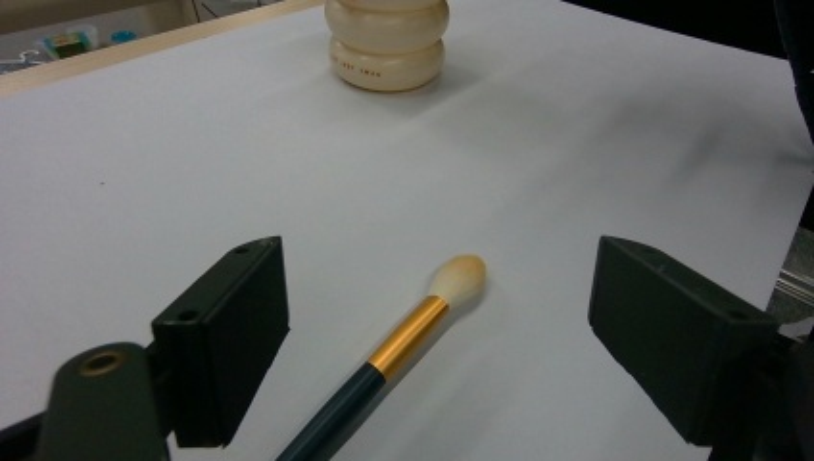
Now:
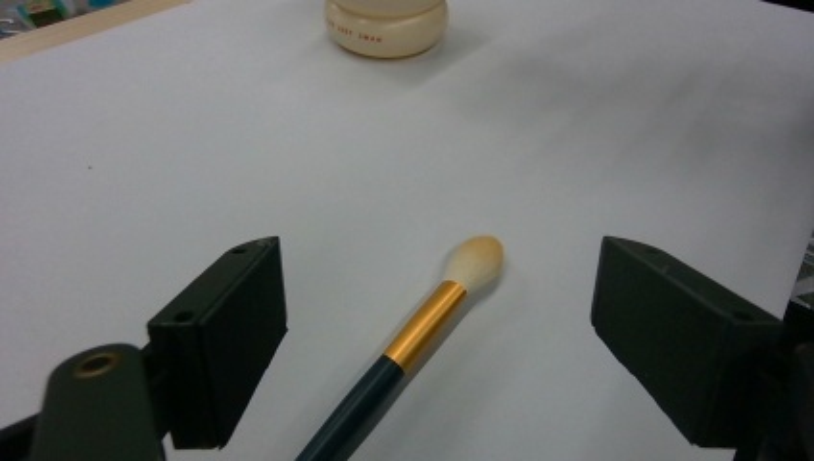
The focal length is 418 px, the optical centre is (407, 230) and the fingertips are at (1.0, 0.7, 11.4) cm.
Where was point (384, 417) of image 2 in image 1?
[367, 421]
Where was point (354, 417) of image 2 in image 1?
[335, 420]
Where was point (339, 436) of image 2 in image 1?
[319, 438]
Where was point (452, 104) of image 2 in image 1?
[445, 135]
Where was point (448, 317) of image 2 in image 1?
[430, 330]
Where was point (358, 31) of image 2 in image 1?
[359, 66]
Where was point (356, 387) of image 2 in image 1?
[339, 391]
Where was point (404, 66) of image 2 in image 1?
[402, 99]
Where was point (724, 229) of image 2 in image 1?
[706, 245]
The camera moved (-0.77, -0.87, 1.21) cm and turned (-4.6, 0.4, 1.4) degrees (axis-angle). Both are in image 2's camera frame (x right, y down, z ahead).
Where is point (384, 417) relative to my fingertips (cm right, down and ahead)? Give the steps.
In image 1: (367, 421)
Lens distortion: small
Without the rotation = (367, 421) rotated by (4.6, -0.4, -1.4) degrees = (370, 383)
Disparity in y = 383 - 417 = -34 px
Pixels from centre = 383 - 230 = 153 px
Depth = (focal length * move down - pixels from centre * move ahead) / disparity = (418 * (-0.87) - 153 * 1.21) / (-34) = (-363.66 - 185.13) / (-34) = -548.79 / (-34) = 16.1 cm
Right of the camera = (x - centre x) * depth / focal length = (384 - 407) * 16.1 / 418 = -0.9 cm
Down from the camera = (y - centre y) * depth / focal length = (417 - 230) * 16.1 / 418 = 7.2 cm
From the fingertips = (right, down, depth) - fingertips = (-0.9, 7.2, 16.1) - (1.0, 0.7, 11.4) = (-1.9, 6.5, 4.7) cm
Is that point where the fingertips would close? no
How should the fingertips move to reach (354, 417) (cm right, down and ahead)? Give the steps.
In image 1: (335, 420)
Lens distortion: small
Without the rotation = (335, 420) rotated by (4.6, -0.4, -1.4) degrees = (338, 383)
Disparity in y = 383 - 417 = -34 px
Pixels from centre = 383 - 230 = 153 px
Depth = (focal length * move down - pixels from centre * move ahead) / disparity = (418 * (-0.87) - 153 * 1.21) / (-34) = (-363.66 - 185.13) / (-34) = -548.79 / (-34) = 16.1 cm
Right of the camera = (x - centre x) * depth / focal length = (354 - 407) * 16.1 / 418 = -2.0 cm
Down from the camera = (y - centre y) * depth / focal length = (417 - 230) * 16.1 / 418 = 7.2 cm
From the fingertips = (right, down, depth) - fingertips = (-2.0, 7.2, 16.1) - (1.0, 0.7, 11.4) = (-3.0, 6.5, 4.7) cm
Is that point where the fingertips would close? no
